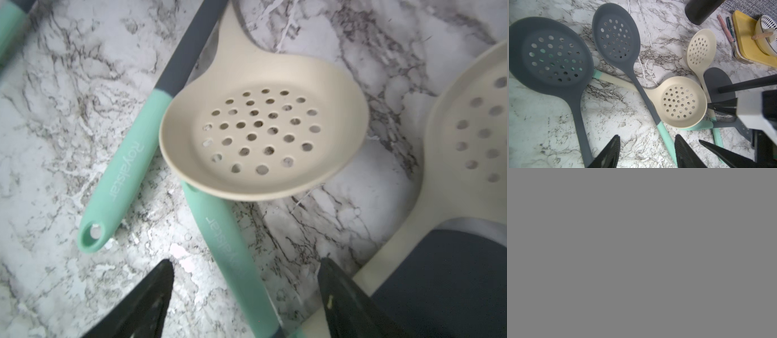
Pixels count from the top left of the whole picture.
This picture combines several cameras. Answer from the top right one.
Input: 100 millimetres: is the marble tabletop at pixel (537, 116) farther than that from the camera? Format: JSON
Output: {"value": true}
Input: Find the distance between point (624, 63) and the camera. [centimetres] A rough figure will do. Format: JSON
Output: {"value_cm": 19}
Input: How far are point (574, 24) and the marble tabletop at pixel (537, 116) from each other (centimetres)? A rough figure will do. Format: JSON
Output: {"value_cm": 16}
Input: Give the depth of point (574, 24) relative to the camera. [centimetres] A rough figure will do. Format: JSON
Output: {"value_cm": 18}
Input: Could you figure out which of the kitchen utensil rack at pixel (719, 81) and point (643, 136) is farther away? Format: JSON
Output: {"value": "kitchen utensil rack at pixel (719, 81)"}
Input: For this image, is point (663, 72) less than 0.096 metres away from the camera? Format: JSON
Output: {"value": false}
